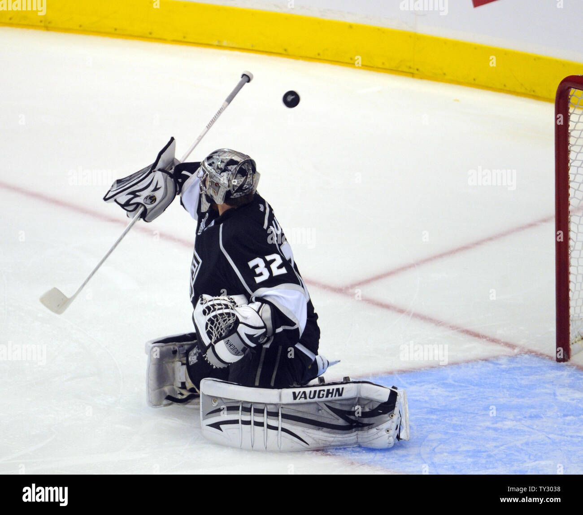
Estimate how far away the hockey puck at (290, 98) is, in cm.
570.7
